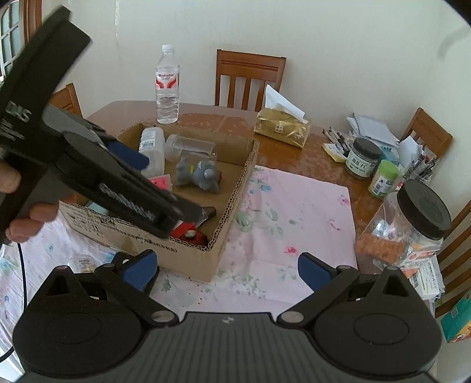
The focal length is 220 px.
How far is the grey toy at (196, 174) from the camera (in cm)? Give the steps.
Real size: about 7.1 cm
Edges: (176, 171), (221, 178)
Size in the image = sqrt((221 - 176)^2 + (178 - 171)^2) = 46 px
Depth = focal length * real size / size in the image = 220 * 7.1 / 46 = 34.0 cm
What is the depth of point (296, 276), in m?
0.270
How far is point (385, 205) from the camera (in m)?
0.249
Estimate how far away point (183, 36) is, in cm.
100.2
